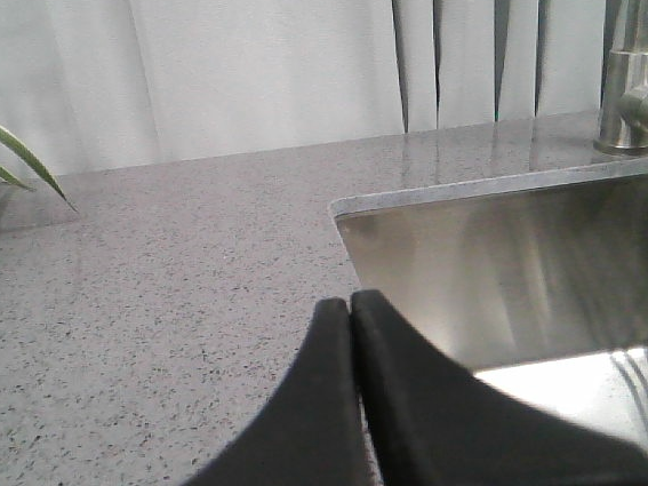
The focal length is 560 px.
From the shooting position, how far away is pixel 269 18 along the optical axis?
1.839ft

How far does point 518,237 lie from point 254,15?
0.33 metres

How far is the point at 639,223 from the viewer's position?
1.726 ft

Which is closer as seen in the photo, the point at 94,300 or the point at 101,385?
the point at 101,385

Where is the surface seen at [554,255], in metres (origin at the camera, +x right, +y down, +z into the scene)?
(0.210, 0.011, 0.527)

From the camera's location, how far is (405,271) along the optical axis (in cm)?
50.3

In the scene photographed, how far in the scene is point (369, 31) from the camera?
58.2 centimetres

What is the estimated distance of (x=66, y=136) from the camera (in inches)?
22.89

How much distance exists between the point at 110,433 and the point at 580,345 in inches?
18.57

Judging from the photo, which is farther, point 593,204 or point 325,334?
point 593,204

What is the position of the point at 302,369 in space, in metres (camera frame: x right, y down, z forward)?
(-0.003, 0.019, 0.085)

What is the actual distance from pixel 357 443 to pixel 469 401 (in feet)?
0.06

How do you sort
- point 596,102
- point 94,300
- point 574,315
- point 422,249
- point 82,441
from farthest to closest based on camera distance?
1. point 596,102
2. point 574,315
3. point 422,249
4. point 94,300
5. point 82,441

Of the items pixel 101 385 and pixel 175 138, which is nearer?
pixel 101 385

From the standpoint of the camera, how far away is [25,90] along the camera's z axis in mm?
561

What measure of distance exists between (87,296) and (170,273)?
0.05 metres

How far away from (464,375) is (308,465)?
0.03 metres

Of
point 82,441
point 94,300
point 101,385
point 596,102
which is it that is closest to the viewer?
point 82,441

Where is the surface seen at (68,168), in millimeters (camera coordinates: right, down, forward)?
(-274, -79, 596)

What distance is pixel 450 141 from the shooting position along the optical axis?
0.60 metres

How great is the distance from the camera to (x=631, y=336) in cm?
57.3

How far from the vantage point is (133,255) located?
1.350 ft
